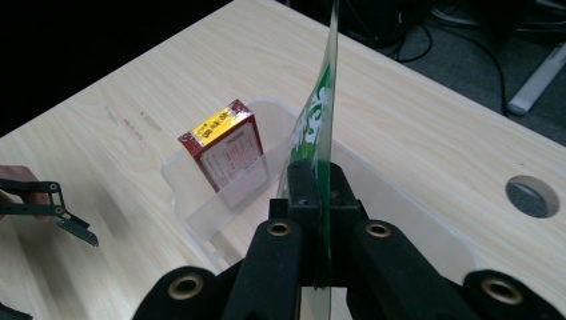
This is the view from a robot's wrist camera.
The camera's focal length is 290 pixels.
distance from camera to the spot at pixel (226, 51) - 18.5 inches
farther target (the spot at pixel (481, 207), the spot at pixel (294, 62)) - the spot at pixel (294, 62)
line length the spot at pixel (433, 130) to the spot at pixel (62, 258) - 17.9 inches
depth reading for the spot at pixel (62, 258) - 12.4 inches
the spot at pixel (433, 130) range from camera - 14.1 inches
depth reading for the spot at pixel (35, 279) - 12.1 inches
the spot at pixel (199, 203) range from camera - 12.2 inches
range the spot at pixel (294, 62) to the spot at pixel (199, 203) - 10.2 inches
